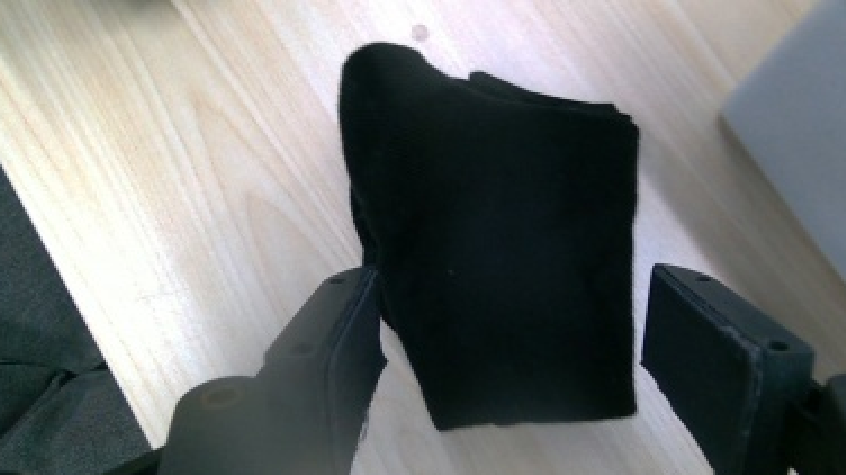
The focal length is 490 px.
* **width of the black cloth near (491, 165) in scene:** 8.9cm
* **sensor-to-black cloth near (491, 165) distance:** 16.0cm
